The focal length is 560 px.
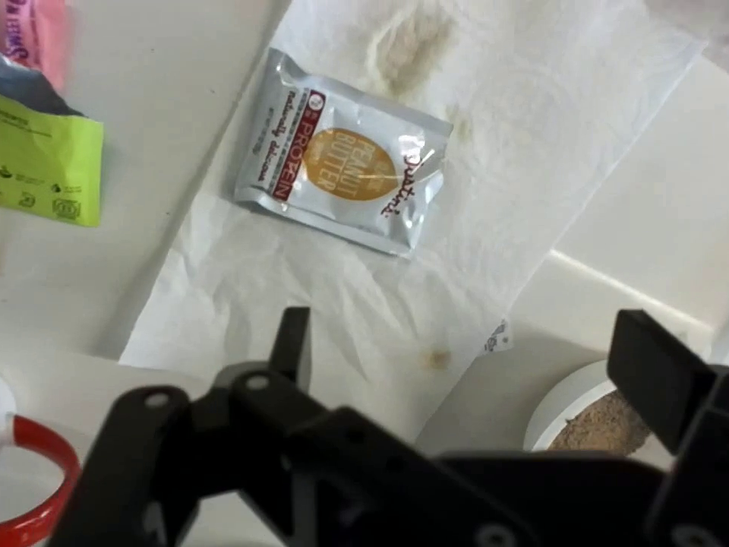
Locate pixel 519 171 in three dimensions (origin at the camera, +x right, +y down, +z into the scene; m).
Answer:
(0.081, -0.053, 0.292)

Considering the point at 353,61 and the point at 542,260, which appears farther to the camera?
the point at 542,260

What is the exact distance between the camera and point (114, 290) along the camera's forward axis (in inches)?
11.11

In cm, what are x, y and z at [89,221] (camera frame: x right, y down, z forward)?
(-13.2, -2.5, 26.4)

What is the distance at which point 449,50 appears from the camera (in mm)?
264

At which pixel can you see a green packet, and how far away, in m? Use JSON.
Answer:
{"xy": [32, 168], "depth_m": 0.238}

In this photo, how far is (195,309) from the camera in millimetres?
292

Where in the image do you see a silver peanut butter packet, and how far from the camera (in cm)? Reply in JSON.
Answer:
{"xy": [350, 159], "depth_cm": 26.6}

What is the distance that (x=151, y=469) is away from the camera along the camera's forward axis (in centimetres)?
9.0

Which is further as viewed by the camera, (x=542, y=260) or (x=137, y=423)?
(x=542, y=260)

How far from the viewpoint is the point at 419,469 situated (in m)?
0.083

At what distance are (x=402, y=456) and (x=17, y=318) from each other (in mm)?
265

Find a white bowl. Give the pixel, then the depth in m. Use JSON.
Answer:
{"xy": [547, 422], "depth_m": 0.296}

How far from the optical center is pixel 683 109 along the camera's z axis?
0.955 feet

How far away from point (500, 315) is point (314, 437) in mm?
246

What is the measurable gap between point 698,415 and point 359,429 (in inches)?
2.32

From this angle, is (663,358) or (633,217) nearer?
(663,358)

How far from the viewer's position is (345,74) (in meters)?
0.261

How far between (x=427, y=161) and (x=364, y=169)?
0.105 feet

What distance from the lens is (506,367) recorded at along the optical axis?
336 millimetres

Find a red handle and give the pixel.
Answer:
[48,513]
